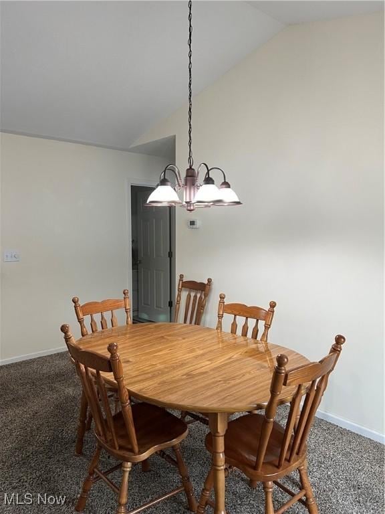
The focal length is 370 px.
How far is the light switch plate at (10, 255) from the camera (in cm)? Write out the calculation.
Edges: (3, 256), (19, 257)
Actual span ≈ 16.8 cm
Span in the image = √((19 - 3)² + (257 - 256)²) = 16 px
Distance = focal length × actual span / span in the image = 370 × 16.8 / 16 = 388.5 cm
